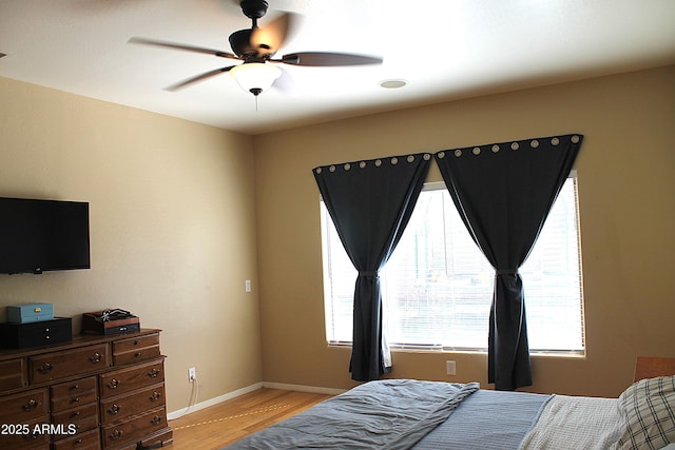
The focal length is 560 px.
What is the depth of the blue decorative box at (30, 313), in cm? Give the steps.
Edge pixels: (6, 315), (54, 310)
Actual span ≈ 30.8 cm
Span in pixels = √((54 - 6)² + (315 - 310)²) = 48 px
Distance from the camera = focal length × actual span / span in pixels = 560 × 30.8 / 48 = 359.3 cm
